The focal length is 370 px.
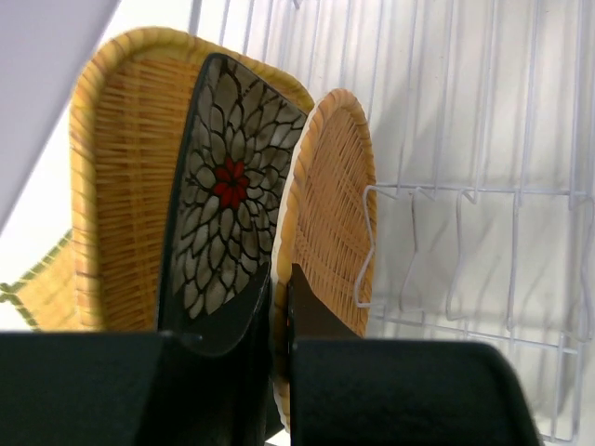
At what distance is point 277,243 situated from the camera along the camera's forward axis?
4.77 inches

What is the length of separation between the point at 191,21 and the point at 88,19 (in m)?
0.151

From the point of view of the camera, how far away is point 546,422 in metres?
0.262

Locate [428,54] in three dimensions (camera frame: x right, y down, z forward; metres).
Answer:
(0.117, -0.152, 0.321)

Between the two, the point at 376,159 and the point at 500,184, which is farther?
the point at 376,159

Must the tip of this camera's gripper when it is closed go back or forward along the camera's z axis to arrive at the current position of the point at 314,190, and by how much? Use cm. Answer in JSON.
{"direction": "forward", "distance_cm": 2.6}

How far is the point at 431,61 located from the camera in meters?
0.319

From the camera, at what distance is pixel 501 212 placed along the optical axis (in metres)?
0.287

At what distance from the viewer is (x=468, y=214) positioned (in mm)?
295

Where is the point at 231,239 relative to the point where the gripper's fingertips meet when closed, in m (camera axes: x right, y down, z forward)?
(-0.029, -0.010, 0.046)

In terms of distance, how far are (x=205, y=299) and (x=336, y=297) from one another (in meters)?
0.080

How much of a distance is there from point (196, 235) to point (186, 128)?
4.9 centimetres

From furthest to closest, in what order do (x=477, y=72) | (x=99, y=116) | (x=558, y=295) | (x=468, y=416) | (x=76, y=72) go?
(x=76, y=72) → (x=477, y=72) → (x=558, y=295) → (x=99, y=116) → (x=468, y=416)

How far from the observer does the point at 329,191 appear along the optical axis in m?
0.195

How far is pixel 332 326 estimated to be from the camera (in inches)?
3.28

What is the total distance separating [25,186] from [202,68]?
468 millimetres

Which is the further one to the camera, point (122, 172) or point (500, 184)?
point (500, 184)

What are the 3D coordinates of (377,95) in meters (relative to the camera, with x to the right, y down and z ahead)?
(0.075, -0.120, 0.333)

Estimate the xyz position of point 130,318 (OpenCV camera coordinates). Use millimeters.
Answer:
(-86, 48, 187)

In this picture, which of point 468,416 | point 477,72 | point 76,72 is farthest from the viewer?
point 76,72

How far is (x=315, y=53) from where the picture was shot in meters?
0.361

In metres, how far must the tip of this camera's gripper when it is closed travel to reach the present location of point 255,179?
0.077

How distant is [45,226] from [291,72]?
14.62 inches

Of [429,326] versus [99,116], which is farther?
[429,326]

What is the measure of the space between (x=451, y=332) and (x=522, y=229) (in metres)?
0.098

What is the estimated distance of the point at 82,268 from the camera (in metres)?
0.167

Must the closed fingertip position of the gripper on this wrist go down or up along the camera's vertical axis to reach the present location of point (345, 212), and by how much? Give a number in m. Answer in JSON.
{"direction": "up", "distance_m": 0.026}
